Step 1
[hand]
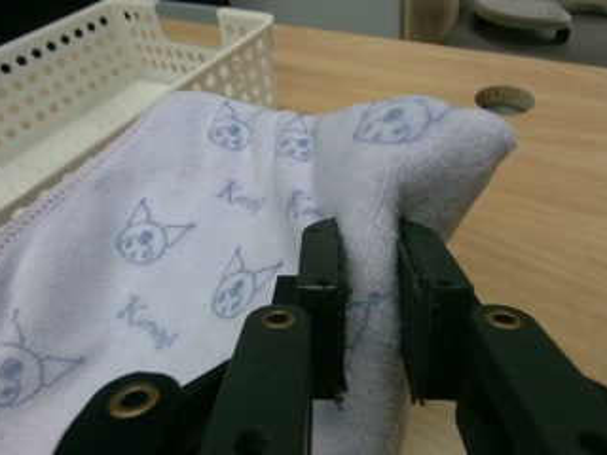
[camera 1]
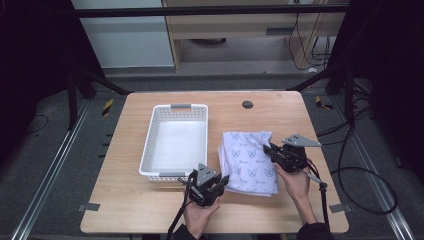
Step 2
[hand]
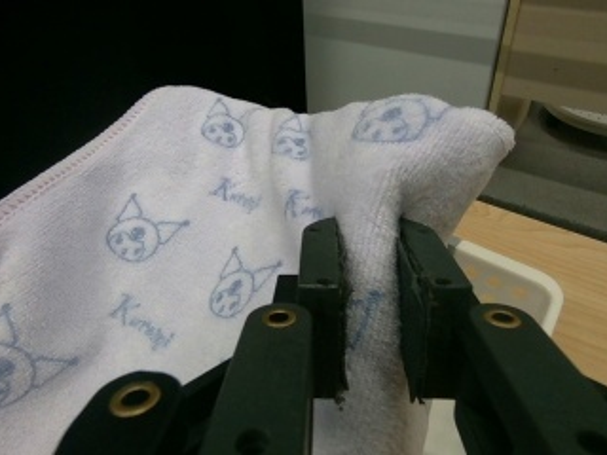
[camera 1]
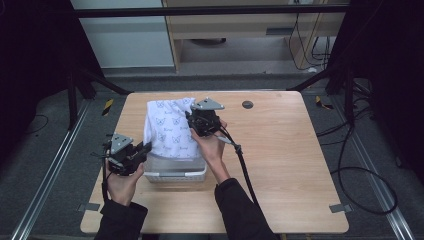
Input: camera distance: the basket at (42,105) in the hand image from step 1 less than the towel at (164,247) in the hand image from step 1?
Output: No
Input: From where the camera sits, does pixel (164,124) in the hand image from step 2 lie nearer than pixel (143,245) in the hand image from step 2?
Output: No
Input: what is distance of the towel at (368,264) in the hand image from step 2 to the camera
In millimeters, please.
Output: 91 millimetres
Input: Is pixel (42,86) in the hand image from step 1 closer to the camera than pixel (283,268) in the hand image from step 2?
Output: No
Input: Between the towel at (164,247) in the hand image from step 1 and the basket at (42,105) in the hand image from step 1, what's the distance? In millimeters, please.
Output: 327 millimetres
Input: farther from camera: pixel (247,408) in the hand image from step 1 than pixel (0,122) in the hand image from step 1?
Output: No
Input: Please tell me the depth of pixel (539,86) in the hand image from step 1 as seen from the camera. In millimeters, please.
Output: 354 millimetres
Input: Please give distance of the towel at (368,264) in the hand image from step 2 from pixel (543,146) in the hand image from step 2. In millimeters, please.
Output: 1732 millimetres
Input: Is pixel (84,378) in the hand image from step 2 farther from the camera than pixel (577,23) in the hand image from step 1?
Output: No
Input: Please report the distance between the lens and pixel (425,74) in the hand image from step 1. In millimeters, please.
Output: 394 millimetres
